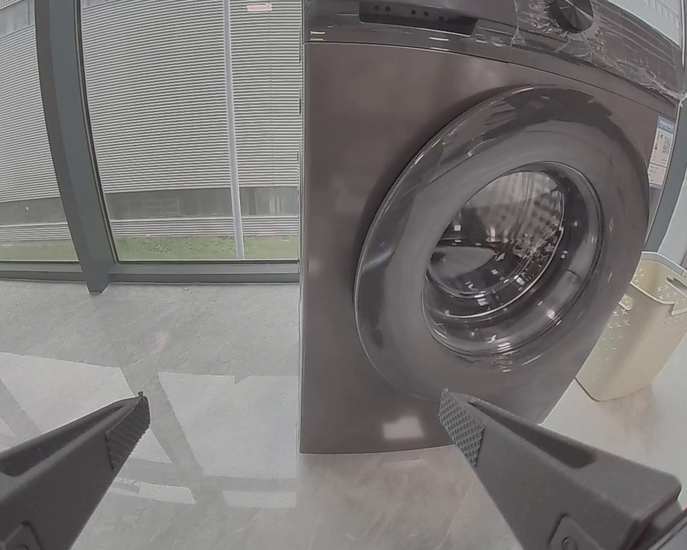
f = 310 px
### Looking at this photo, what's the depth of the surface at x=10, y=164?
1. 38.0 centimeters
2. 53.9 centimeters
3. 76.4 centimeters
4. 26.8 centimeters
3

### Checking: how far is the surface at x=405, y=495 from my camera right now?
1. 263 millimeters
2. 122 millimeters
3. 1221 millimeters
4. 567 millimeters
4

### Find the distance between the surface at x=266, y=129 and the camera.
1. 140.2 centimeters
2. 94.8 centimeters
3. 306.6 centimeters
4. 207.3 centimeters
2

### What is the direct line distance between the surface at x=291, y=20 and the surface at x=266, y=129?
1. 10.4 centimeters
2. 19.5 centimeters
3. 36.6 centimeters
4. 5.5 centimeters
3

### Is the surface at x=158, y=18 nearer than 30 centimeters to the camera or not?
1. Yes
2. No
2

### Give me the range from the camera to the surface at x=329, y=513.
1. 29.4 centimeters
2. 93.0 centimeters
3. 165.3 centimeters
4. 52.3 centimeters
4

